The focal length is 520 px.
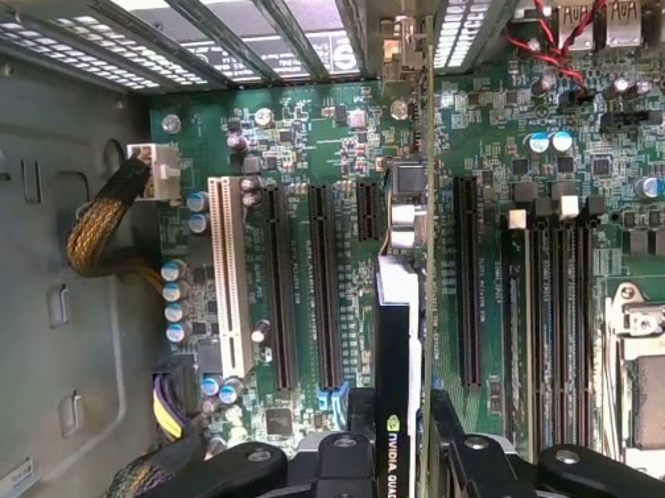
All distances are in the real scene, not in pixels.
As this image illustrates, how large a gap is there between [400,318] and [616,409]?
0.141 meters

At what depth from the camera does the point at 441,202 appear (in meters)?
0.217

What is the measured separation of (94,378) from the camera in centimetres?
19.8

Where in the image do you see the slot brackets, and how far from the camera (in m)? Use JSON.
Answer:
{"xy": [271, 3], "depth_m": 0.132}

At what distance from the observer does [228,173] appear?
22.8cm

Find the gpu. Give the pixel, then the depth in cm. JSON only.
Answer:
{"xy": [400, 360], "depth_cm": 13.8}

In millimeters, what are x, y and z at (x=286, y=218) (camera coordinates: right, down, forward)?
(-19, -13, 225)

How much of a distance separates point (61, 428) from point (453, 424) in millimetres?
132

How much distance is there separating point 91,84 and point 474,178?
15.3 cm

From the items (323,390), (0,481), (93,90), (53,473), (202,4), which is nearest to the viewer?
(202,4)

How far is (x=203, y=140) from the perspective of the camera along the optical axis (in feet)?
0.748

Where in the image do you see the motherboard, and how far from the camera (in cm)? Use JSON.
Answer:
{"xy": [533, 254], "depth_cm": 21.4}

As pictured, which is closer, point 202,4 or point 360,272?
point 202,4

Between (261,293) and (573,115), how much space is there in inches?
5.94

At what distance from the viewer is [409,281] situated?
14.3 cm

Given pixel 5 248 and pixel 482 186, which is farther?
pixel 482 186

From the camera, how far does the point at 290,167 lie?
8.82 inches

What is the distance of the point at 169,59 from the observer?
17.7cm

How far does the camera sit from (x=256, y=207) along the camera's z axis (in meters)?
0.225

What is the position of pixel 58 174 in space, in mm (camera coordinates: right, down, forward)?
(-94, -26, 184)
